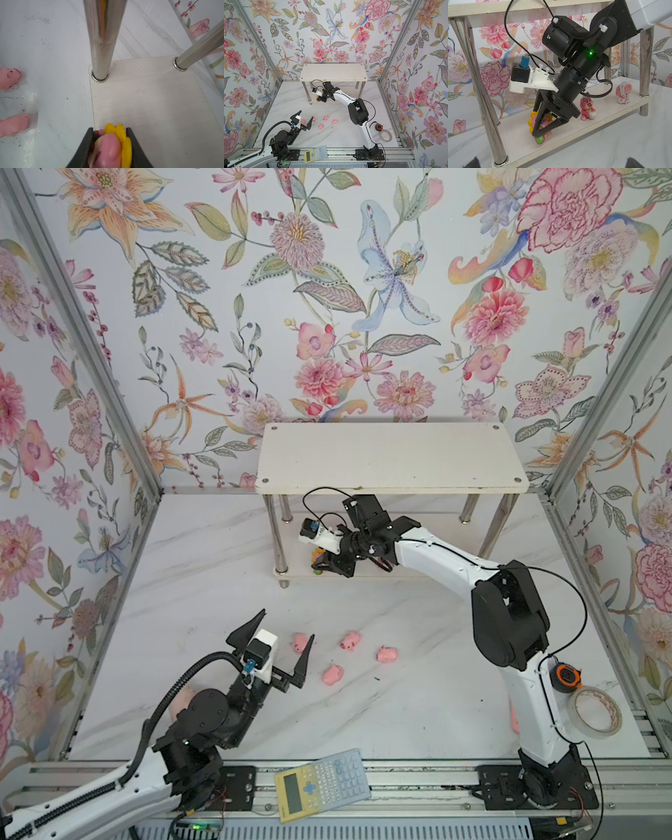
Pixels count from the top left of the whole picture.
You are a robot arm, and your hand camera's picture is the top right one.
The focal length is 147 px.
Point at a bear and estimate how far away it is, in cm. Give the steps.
Location: (588, 107)
Opposite edges: (587, 97), (588, 118)
Apparent size = sqrt((588 - 587)^2 + (118 - 97)^2) = 21 px
Physical size ≈ 5.4 cm
Distance = focal length * physical size / apparent size = 147 * 5.4 / 21 = 37.8 cm
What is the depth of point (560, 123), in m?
0.306
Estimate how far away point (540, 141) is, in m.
0.340
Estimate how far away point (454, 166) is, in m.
0.413
